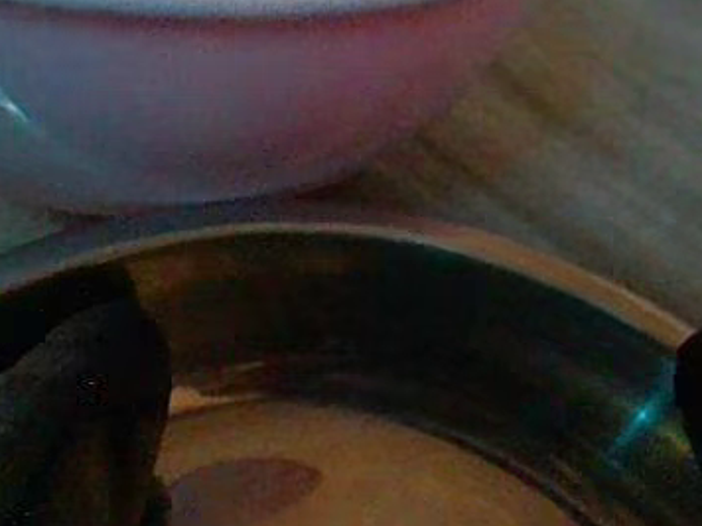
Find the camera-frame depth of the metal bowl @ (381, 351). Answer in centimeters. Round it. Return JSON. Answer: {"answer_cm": 12}
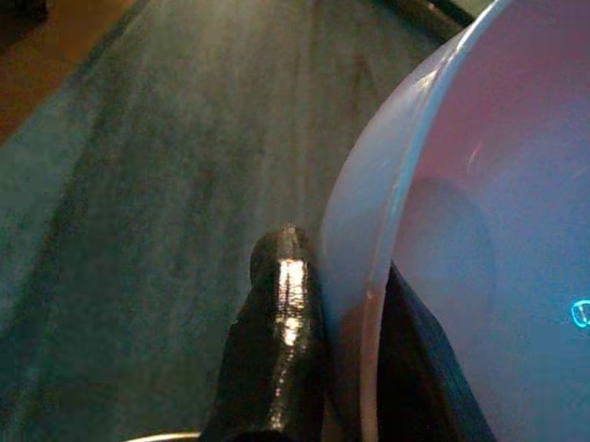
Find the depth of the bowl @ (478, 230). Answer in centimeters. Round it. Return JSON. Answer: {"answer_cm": 14}
